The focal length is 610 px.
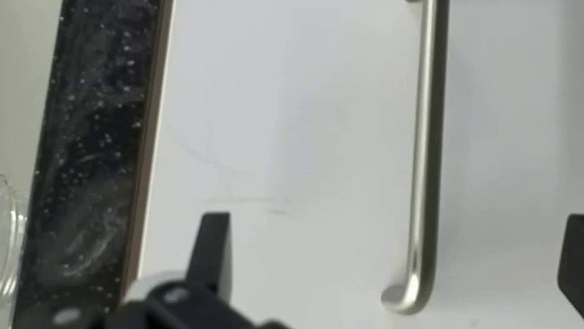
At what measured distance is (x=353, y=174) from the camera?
0.633 ft

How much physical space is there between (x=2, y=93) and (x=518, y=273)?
2.485ft

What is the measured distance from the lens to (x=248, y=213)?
188mm

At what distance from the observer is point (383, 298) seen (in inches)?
7.24

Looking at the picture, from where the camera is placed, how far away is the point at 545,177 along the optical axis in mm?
197

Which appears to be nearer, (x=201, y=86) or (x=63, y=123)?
(x=201, y=86)

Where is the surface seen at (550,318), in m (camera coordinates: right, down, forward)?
(0.079, 0.047, 0.190)

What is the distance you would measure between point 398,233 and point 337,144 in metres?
0.034

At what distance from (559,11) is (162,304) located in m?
0.167

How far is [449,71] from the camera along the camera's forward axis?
0.197 meters

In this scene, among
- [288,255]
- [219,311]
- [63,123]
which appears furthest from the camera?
[63,123]

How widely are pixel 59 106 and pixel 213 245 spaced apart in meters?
0.126

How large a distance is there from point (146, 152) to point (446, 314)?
0.121m

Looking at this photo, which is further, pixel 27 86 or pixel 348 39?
pixel 27 86

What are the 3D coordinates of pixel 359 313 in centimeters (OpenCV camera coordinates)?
(2.0, 4.5, 18.6)

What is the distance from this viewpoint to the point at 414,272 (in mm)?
160

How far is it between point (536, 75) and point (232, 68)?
0.099m

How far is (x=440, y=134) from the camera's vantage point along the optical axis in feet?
0.536

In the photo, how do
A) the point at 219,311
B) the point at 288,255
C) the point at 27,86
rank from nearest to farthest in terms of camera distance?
the point at 219,311, the point at 288,255, the point at 27,86

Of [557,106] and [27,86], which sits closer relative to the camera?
[557,106]

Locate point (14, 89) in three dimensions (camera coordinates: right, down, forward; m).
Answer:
(-0.362, -0.097, 0.792)

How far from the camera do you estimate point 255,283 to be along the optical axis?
185 mm

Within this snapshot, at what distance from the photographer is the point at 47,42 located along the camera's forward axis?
2.641 feet
